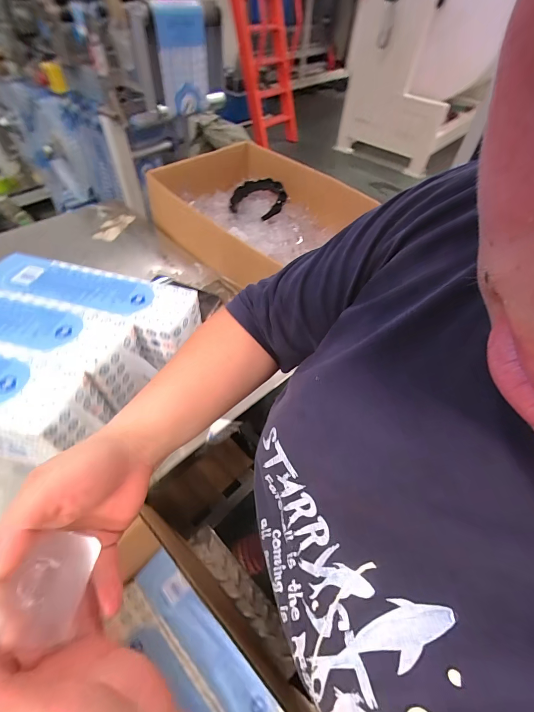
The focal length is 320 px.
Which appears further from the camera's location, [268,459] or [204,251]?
[204,251]

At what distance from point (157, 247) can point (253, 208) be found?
0.352 m

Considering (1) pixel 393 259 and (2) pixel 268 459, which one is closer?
(1) pixel 393 259

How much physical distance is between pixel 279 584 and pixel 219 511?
0.888m

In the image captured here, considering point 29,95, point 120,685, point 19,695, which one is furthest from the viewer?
point 29,95

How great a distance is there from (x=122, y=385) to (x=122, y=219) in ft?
2.205

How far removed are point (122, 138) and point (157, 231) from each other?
686 mm

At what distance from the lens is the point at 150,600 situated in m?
0.502

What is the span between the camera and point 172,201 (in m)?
0.790

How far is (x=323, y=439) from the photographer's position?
0.668ft

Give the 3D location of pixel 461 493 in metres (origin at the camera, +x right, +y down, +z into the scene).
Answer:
(0.092, 0.065, 0.153)

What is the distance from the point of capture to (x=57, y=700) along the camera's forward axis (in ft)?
0.479

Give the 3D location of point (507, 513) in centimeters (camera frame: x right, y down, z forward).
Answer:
(10.4, 6.8, 14.0)

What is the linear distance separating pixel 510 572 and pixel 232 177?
110.3cm

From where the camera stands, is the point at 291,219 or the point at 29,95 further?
the point at 29,95

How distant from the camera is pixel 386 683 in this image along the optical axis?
145 mm

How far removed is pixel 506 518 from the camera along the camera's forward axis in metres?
0.140

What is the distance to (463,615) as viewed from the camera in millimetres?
140

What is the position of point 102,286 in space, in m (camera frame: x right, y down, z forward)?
(-0.251, -0.106, 0.498)

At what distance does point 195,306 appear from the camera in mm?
492

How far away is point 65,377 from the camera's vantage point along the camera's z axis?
38.6 centimetres

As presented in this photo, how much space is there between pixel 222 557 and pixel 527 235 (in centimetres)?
78.4

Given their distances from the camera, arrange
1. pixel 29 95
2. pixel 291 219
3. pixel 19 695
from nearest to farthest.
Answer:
1. pixel 19 695
2. pixel 291 219
3. pixel 29 95
